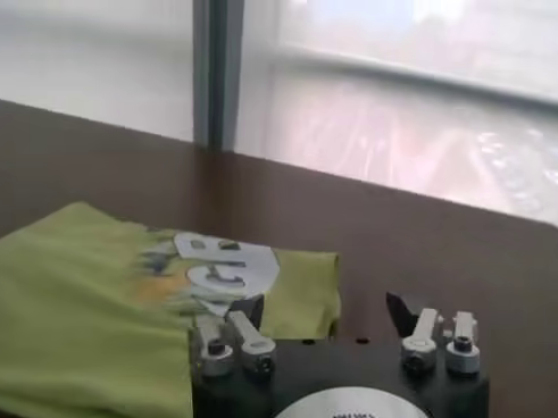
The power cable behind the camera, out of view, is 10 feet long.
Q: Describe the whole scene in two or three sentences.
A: A yellow-green piece of fabric with a printed design lies on a dark brown surface. Behind it are bright windows with a grey vertical frame between them. A black and silver gripper reaches in from the bottom of the view.
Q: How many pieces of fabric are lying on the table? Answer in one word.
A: One
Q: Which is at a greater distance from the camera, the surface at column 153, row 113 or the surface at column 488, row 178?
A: the surface at column 153, row 113
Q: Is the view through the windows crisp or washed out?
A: Washed out and very bright
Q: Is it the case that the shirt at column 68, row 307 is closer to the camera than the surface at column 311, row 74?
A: yes
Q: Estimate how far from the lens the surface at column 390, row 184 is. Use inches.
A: 30.3in
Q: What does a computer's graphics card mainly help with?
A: Rendering images and video
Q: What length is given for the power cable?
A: 10 feet
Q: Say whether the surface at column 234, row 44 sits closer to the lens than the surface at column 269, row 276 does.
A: no
